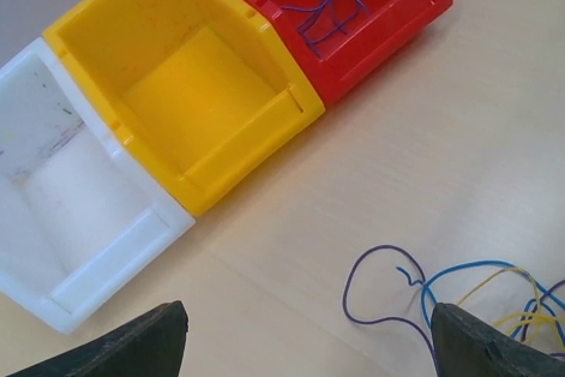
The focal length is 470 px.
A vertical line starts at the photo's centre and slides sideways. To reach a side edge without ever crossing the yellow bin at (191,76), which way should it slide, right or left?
right
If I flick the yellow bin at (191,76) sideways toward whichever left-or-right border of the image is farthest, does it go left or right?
right
